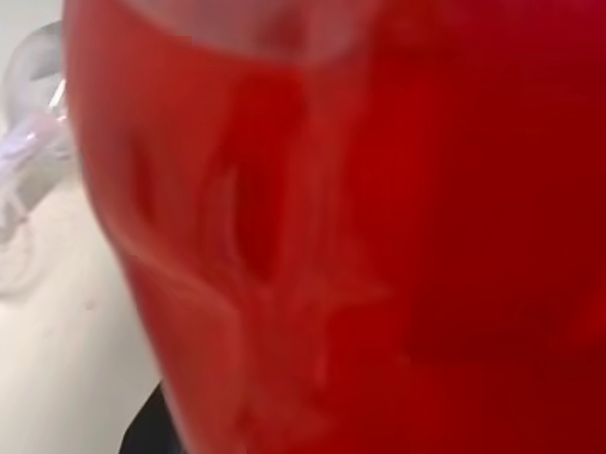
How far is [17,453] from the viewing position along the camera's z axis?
22.8 cm

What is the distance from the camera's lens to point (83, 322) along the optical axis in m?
0.279

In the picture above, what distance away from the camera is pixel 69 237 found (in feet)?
1.052

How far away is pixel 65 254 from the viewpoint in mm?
312
